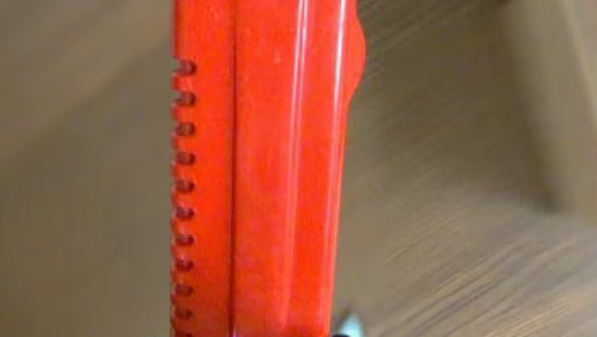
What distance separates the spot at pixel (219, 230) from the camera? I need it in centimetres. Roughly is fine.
Approximately 8 cm.
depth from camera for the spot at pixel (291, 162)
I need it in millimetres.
Approximately 75 mm.
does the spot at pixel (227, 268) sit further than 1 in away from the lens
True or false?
True.
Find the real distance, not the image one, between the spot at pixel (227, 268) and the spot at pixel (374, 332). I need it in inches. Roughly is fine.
Approximately 12 in.
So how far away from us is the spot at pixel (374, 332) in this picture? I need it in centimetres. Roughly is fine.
Approximately 36 cm.
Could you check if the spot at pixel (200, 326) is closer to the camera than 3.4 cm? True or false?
False.
